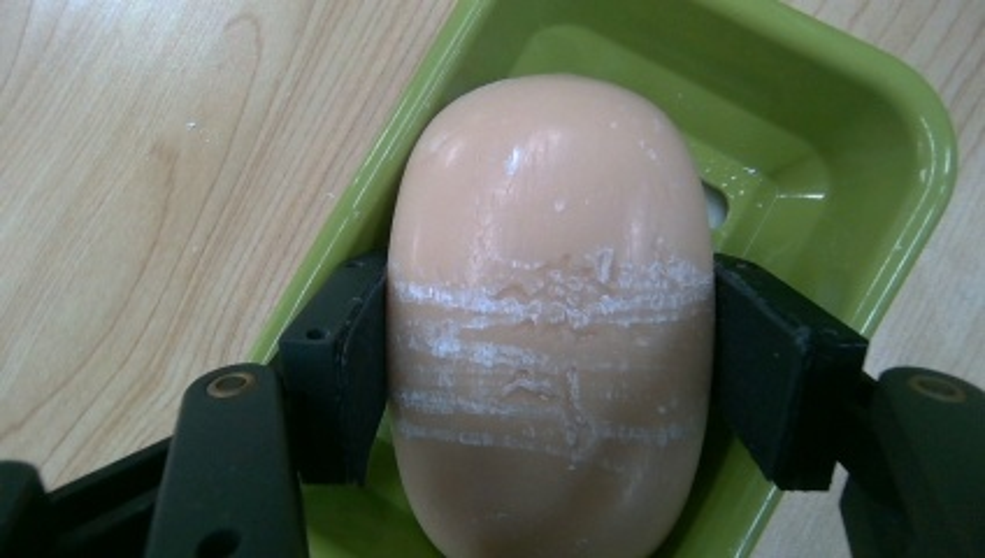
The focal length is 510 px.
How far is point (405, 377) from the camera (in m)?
0.07
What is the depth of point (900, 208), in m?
0.09
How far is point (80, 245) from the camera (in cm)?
13.4
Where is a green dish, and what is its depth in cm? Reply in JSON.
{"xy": [811, 122], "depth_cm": 10.3}
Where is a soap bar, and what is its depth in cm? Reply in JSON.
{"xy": [551, 287], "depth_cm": 6.9}
